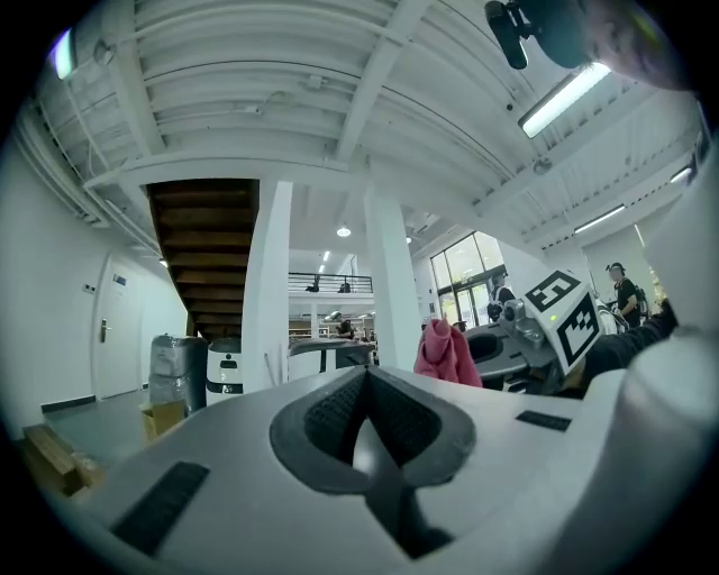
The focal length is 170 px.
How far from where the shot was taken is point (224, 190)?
1.251 m

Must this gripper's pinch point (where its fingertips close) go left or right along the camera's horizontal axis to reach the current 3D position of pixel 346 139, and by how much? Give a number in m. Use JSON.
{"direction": "left", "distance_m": 0.129}

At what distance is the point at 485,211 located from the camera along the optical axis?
1870 mm

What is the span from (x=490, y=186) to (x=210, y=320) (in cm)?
440.1

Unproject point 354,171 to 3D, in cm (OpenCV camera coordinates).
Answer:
(-7.3, -96.6, 132.4)

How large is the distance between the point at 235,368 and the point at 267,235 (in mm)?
1275

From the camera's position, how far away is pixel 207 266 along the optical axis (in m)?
1.674

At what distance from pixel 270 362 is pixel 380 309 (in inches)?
35.71

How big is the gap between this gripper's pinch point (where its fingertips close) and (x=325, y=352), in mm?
1275

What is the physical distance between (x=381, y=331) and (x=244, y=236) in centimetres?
176.6

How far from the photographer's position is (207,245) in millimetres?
1510

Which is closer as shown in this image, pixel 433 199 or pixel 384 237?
pixel 384 237

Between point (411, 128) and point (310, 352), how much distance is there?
201.6cm

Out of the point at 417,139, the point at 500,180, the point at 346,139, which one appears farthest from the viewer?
the point at 500,180

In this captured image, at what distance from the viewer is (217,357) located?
1242 mm

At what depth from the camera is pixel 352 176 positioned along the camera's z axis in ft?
4.368

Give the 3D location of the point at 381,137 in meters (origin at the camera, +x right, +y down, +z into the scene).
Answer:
(0.161, -1.256, 1.207)

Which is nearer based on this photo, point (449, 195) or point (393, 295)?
point (393, 295)

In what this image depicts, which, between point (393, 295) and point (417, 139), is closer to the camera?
point (393, 295)

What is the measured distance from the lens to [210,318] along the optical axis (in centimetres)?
211.2

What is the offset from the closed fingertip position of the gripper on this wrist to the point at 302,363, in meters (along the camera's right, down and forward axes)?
(-0.472, 0.575, 1.090)

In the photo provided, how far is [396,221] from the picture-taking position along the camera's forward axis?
4.115ft

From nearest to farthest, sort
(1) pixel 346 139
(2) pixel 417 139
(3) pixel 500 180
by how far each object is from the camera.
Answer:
(1) pixel 346 139
(2) pixel 417 139
(3) pixel 500 180

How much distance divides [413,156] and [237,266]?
7.667 ft

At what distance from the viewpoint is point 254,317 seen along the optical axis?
36.38 inches

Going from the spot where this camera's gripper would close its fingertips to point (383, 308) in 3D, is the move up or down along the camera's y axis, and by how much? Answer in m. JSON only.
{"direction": "down", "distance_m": 0.119}

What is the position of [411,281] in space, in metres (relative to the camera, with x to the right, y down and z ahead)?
(0.334, -0.006, 1.135)
